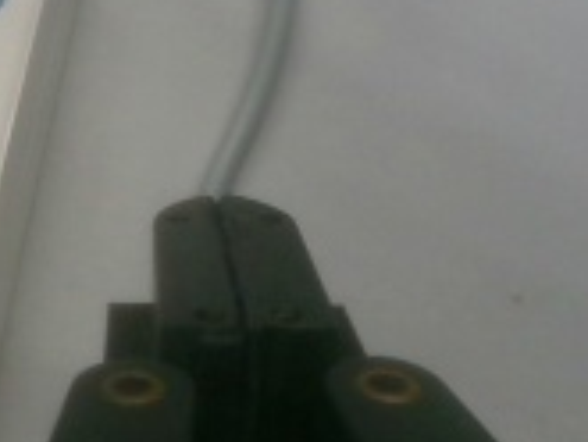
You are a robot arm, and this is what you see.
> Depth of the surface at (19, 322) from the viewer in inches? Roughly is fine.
7 inches
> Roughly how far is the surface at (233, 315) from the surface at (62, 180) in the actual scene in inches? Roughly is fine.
5 inches
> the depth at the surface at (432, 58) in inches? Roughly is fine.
8 inches
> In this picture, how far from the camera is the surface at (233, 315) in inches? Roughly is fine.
3 inches
